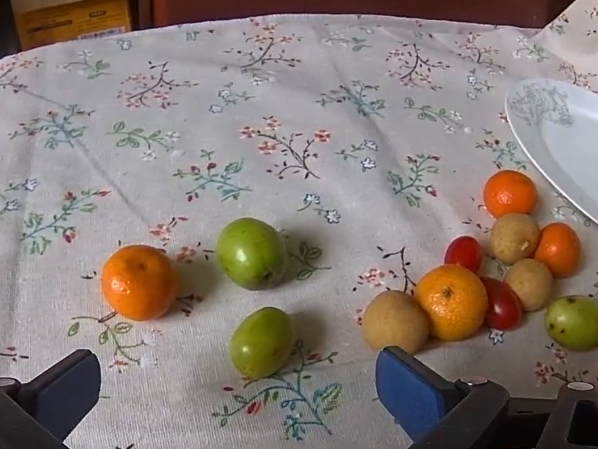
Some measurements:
For moving the rounder green fruit @ column 251, row 253 to the small green fruit @ column 261, row 342, state the direction in the image: up or down.
Answer: Down
Is the gripper opening of 60 mm wide enough to fit around the small green fruit @ column 261, row 342?
Answer: Yes
Does the width of the rounder green fruit @ column 251, row 253 exceed 13 mm?
Answer: Yes
